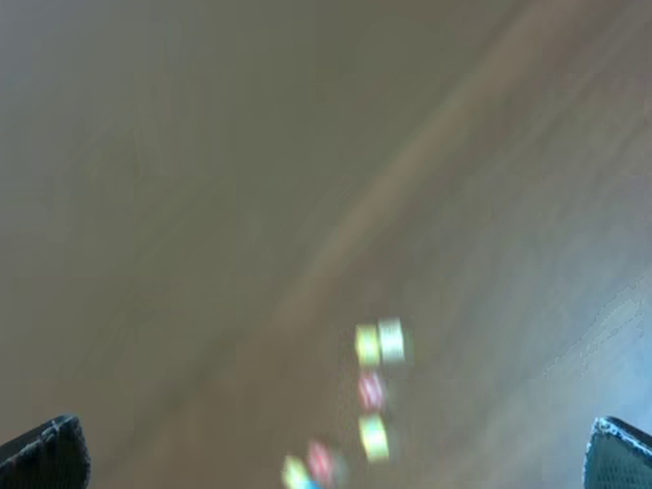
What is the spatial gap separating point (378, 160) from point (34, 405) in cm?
61.9

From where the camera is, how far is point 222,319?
2.676 ft

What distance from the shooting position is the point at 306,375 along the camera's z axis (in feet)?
2.341

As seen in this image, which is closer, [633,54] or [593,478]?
[593,478]

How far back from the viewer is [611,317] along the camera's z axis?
1.611 feet

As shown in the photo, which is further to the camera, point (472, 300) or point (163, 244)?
point (163, 244)

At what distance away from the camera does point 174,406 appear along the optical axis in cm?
87.5

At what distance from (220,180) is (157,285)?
0.589 ft

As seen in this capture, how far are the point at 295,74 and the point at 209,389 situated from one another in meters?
0.507

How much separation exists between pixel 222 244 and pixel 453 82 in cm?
39.7

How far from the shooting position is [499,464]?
0.509m

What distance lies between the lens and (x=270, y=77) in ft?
2.018

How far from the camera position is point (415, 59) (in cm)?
68.9

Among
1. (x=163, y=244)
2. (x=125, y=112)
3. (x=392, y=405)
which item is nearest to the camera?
(x=125, y=112)

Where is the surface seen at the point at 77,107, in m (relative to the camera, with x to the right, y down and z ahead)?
(-0.257, -0.142, 0.540)

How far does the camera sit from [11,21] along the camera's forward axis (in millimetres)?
472

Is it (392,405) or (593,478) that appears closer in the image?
(593,478)

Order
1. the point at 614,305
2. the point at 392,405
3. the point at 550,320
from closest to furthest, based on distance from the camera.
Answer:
the point at 614,305 → the point at 550,320 → the point at 392,405

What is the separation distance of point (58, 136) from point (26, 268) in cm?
17.7

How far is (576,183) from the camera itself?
0.562 meters

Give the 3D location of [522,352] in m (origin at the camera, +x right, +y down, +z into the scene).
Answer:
(0.205, 0.113, 0.534)

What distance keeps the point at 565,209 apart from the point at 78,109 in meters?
0.528

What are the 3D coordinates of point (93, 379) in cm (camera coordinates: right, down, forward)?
(-34.9, 20.4, 77.3)
